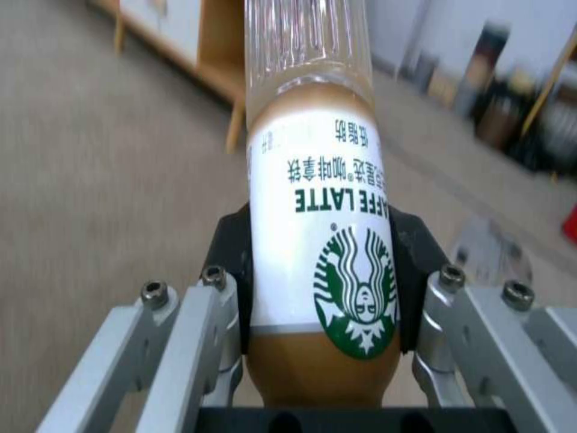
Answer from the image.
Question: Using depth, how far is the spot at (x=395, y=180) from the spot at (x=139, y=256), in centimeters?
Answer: The distance is about 112.4cm.

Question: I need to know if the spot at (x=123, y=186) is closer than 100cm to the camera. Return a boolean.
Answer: True

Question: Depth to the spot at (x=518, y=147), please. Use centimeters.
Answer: Approximately 219.8cm.

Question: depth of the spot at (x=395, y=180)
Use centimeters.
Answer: I'd estimate 137.3cm.

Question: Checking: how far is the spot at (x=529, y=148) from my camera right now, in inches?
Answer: Looks like 86.3in.

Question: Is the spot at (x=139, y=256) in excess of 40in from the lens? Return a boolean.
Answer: False

